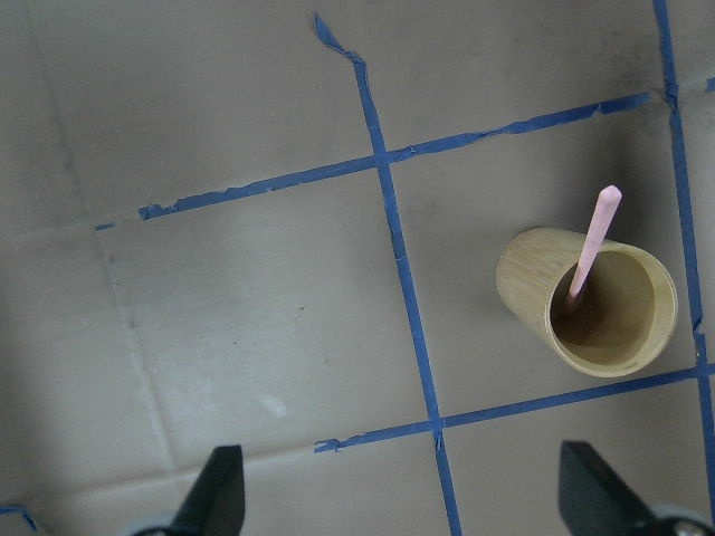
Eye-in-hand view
**Question:** How far does the hand need to go straight ahead to be even with the cup @ (619, 328)?
A) 9.4 cm
B) 41.1 cm
C) 86.2 cm
D) 19.6 cm
**Answer:** D

**Question:** How far do I shift left or right to line up with the cup @ (619, 328)?
A) right: 16.6 cm
B) left: 16.6 cm
**Answer:** A

